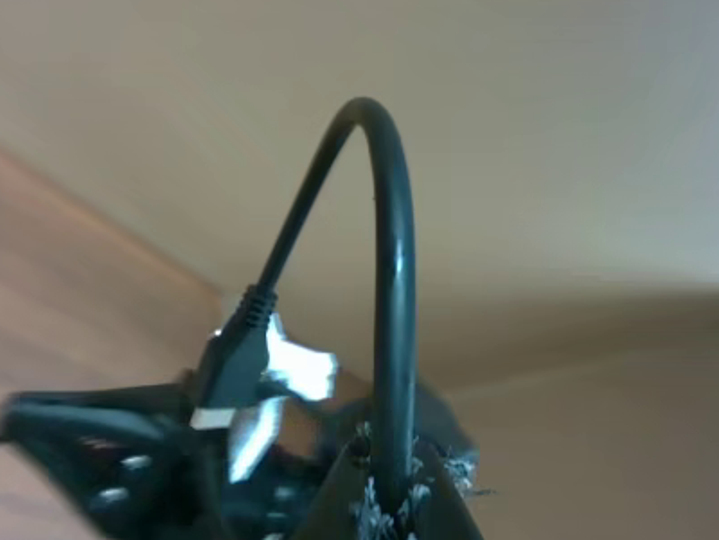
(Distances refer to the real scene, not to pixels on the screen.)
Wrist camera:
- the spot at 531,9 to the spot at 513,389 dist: 72.6 centimeters.
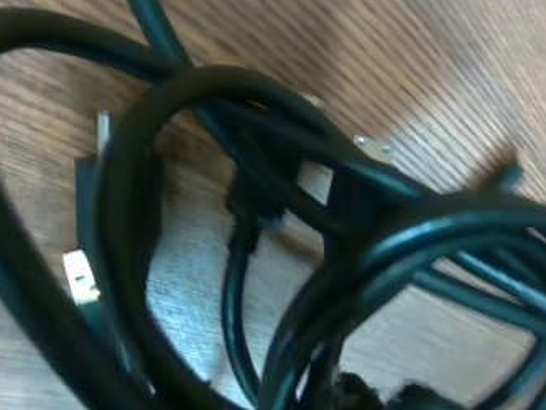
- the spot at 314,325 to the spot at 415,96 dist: 9.0 centimeters.
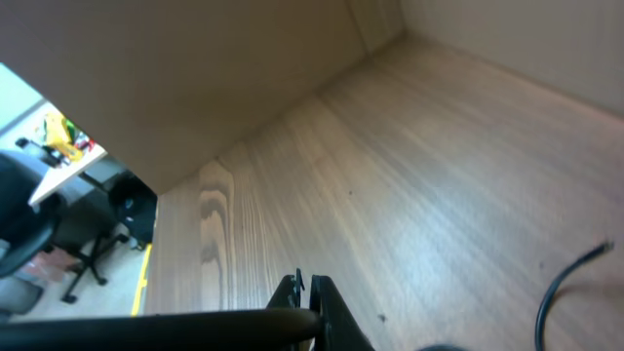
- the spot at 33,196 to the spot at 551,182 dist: 246.3 centimeters.
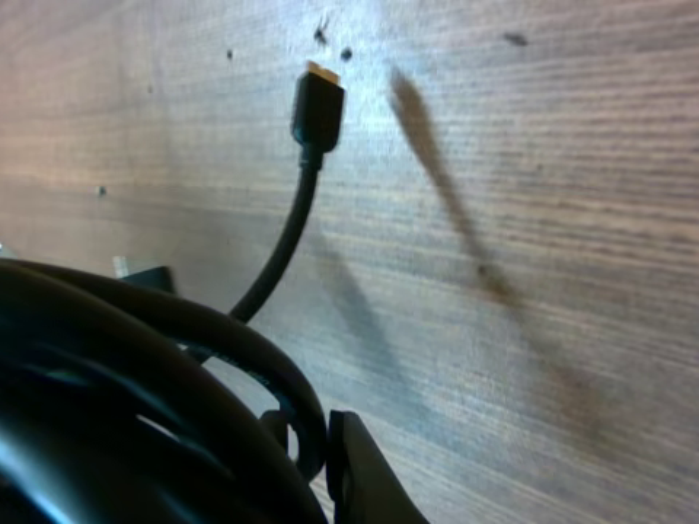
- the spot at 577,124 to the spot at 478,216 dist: 3.8 centimeters.
